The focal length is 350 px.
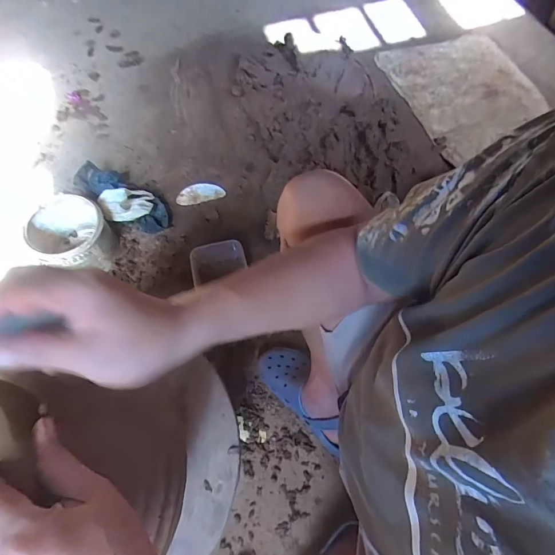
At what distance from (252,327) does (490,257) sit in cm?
20.4

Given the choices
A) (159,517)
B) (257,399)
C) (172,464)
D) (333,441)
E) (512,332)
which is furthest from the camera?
(257,399)

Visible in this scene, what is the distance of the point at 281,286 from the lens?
34.0 centimetres

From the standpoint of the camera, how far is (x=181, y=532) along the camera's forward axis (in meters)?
0.457

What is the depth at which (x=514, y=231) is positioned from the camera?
20.8 cm

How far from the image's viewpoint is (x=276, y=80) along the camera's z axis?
108.3cm

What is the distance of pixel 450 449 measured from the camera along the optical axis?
9.36 inches

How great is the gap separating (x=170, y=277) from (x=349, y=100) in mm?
717

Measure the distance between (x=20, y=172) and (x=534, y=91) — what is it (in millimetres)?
1717

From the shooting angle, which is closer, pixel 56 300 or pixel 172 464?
pixel 56 300

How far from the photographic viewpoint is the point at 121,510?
228 mm

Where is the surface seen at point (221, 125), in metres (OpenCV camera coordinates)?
(-0.177, -0.477, 1.089)

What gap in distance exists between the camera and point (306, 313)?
14.62 inches

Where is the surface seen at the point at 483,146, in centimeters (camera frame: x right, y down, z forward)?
(66.5, -42.4, 112.1)

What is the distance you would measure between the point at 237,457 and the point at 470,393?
14.81 inches

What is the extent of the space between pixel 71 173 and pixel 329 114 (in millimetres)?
773

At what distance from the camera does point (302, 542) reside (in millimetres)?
677

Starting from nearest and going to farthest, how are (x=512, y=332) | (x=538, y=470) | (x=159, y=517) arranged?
(x=538, y=470), (x=512, y=332), (x=159, y=517)

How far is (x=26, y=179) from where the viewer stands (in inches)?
40.48

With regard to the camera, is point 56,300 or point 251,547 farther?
point 251,547

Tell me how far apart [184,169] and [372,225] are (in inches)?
32.30

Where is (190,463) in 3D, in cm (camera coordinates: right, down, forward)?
(-12.5, 26.7, 49.8)

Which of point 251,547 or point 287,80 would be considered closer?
point 251,547
